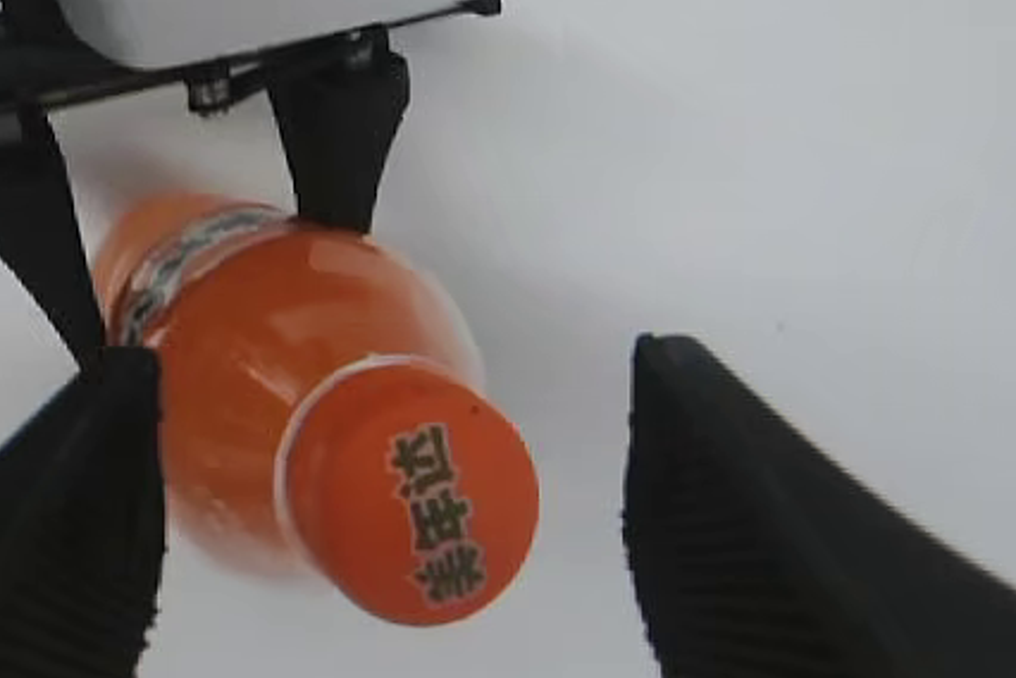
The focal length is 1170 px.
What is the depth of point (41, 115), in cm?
25.2
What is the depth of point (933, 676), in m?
0.065
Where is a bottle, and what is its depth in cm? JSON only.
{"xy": [332, 445], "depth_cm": 14.7}
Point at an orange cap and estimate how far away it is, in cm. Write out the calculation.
Position in the image: (406, 483)
Opposite edges: (319, 399), (506, 587)
Span in the image = √((506 - 319)² + (587 - 399)²) = 265 px
Real span ≈ 3.4 cm
Distance = focal length · real span / span in the image = 1170 · 3.4 / 265 = 15.0 cm
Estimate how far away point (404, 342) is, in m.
0.183
